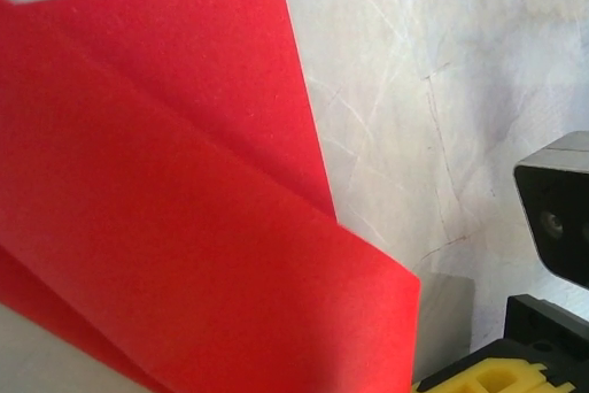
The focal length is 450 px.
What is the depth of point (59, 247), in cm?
6.6
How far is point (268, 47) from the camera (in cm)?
8.5
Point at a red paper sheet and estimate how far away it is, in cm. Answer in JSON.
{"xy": [232, 291], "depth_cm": 8.8}
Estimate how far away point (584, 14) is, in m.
0.195
